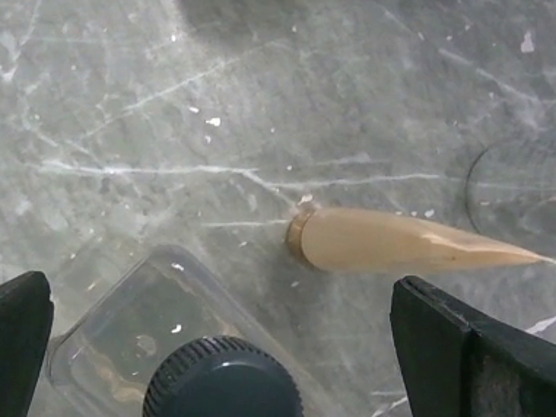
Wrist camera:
Give me the depth of pixel <6, 378>.
11.4 cm.
Distance between pixel <6, 378> and pixel <134, 136> please
19.4 cm.
Report the depth difference of pixel <483, 133> with respect to pixel <80, 298>.
9.3 cm.
